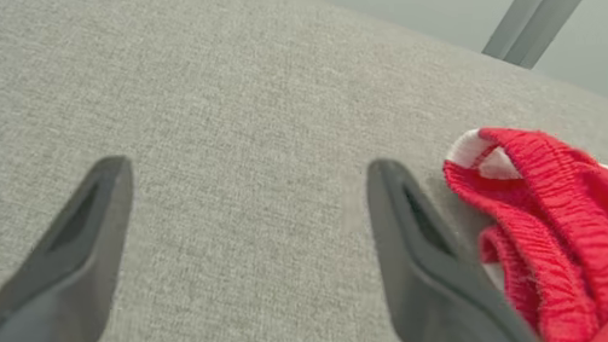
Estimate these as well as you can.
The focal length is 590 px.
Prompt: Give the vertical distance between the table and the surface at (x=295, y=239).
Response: It's 0 millimetres up.

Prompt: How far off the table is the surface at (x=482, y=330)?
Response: It's 105 millimetres up.

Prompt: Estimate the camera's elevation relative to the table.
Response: The camera is at 160 millimetres.

